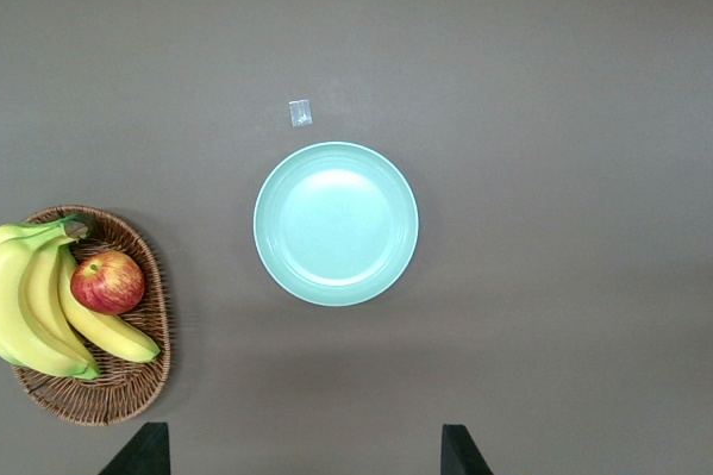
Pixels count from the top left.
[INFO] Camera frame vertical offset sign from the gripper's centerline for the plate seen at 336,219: up
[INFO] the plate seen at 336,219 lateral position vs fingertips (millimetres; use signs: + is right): +10
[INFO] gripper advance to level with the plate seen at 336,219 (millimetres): 415
